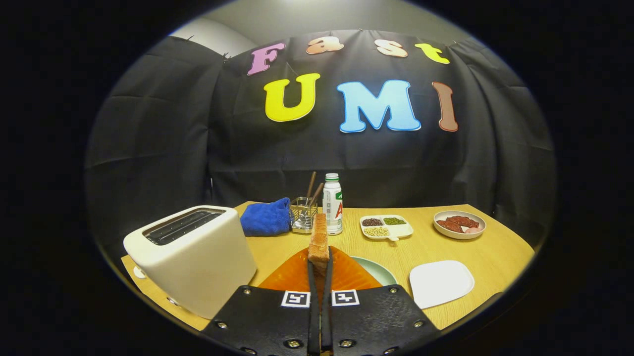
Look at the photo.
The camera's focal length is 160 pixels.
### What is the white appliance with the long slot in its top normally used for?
It is normally used for toasting slices of bread.

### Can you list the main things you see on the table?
Toaster, blue cloth, wire basket, bottle, divided dish, bowl, plates.

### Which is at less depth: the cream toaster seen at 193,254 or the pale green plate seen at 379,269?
the cream toaster

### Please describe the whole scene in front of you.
My gripper is held over a light wooden table, with something brownish at its tips. A white toaster stands on the left, with a blue cloth, a bottle and several dishes of food around the table. Behind it all hangs a black curtain with large colourful letters on it.

